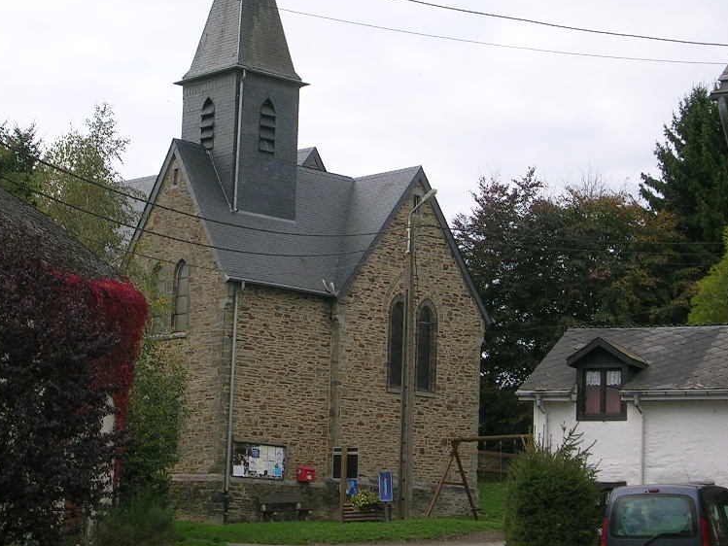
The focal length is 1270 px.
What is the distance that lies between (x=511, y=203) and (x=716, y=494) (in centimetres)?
3534

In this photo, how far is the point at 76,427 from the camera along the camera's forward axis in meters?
17.8

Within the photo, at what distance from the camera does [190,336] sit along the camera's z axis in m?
34.9

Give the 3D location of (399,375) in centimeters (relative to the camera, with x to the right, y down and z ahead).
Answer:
(106, 304, 3784)

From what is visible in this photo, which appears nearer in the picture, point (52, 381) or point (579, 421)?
point (52, 381)

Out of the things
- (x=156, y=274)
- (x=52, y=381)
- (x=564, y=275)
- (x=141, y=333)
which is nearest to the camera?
(x=52, y=381)

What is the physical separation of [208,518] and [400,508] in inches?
198

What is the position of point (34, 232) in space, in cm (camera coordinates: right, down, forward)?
(-588, -72, 2244)

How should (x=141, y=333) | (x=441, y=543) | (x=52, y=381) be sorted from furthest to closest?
(x=441, y=543) > (x=141, y=333) > (x=52, y=381)

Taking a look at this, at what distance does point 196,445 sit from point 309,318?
4864mm

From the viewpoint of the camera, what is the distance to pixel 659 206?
53782 mm

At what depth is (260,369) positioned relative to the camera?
113 feet

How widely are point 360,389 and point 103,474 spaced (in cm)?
1856

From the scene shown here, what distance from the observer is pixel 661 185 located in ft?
177

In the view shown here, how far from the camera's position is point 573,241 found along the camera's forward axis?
49.9m

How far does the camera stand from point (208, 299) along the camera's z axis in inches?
1358

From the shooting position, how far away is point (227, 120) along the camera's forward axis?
3653 centimetres

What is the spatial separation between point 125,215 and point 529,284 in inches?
750

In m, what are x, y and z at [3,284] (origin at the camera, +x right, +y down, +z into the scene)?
(-4.97, 0.16, 17.34)

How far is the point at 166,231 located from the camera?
120ft

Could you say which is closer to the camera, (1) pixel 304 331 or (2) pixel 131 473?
(2) pixel 131 473

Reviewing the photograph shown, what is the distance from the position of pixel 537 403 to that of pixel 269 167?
13.2 meters
